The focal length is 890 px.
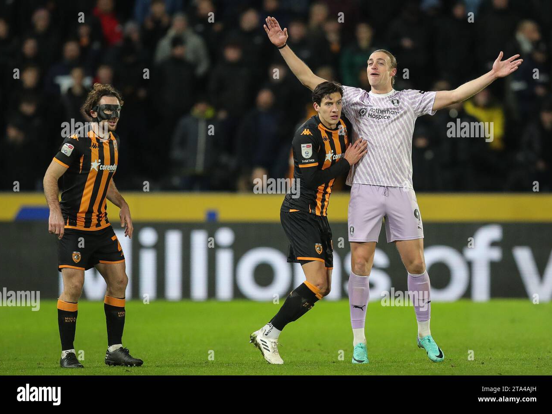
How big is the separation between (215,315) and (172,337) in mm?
1778

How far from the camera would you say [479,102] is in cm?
1306

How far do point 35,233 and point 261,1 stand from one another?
5767 millimetres

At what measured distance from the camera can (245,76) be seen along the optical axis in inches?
529

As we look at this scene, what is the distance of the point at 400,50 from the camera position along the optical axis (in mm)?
13530

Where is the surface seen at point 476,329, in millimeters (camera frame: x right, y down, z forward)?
(2164, 1320, 9616)

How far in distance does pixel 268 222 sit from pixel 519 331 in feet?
12.8

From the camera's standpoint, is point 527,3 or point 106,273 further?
point 527,3

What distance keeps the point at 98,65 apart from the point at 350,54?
3870 mm

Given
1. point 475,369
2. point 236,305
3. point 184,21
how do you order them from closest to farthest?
point 475,369 < point 236,305 < point 184,21

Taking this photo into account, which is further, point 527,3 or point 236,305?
point 527,3

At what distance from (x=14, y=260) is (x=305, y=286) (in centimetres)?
613

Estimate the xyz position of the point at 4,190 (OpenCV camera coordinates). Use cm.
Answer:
(-385, -23, 1267)

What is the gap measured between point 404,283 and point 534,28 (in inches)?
194

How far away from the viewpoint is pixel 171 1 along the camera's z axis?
14806 mm

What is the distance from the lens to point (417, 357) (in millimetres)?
7464

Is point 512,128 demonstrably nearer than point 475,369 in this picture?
No

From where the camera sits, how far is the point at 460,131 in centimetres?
1252

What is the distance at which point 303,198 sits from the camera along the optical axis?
7.26 metres

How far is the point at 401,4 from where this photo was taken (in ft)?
48.4

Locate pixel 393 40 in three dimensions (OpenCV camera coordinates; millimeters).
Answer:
(1814, -2557, 13717)

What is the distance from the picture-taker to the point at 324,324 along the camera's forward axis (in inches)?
398

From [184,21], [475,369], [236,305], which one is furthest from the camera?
[184,21]
